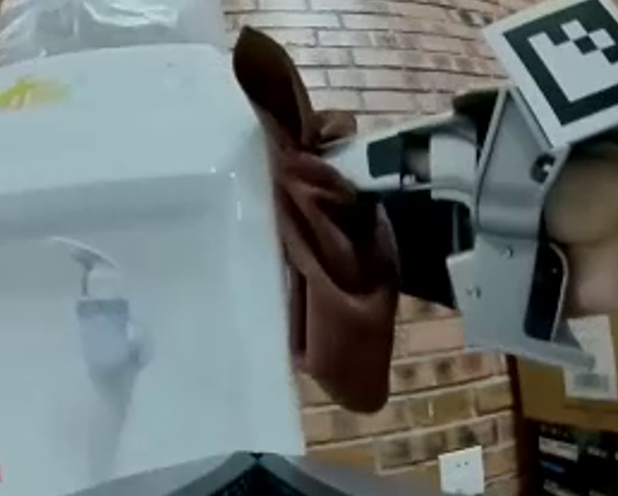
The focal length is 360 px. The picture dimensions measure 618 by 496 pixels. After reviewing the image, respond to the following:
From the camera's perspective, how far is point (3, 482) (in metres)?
0.143

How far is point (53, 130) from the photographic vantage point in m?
0.177

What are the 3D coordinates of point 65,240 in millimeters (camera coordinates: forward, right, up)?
(194, -151, 7)

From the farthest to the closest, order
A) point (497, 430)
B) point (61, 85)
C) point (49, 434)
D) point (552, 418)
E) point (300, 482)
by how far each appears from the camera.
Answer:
point (497, 430), point (552, 418), point (61, 85), point (49, 434), point (300, 482)

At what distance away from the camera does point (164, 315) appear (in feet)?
0.645

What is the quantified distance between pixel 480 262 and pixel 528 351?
47 mm

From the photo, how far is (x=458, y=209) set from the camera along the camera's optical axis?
0.170 meters

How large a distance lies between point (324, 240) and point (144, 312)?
0.112 m

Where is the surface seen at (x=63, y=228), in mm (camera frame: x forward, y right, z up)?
(195, -153, 14)

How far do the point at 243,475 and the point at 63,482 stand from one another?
0.157 metres

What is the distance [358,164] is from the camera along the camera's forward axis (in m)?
0.187

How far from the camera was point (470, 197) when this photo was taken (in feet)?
0.527

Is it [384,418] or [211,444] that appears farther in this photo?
[384,418]

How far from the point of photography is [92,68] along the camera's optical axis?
0.640 feet

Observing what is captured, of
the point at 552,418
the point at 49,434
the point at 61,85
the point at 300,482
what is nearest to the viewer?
the point at 300,482

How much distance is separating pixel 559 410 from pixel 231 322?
23.26 inches

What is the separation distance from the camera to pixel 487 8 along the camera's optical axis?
92.3 centimetres

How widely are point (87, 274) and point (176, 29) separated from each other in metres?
0.271

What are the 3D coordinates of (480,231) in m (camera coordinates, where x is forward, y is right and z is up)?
(0.155, 0.075, 0.008)

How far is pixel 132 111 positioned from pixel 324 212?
127mm

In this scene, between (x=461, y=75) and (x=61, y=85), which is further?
(x=461, y=75)

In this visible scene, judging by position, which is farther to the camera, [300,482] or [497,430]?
[497,430]

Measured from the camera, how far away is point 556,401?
514 mm
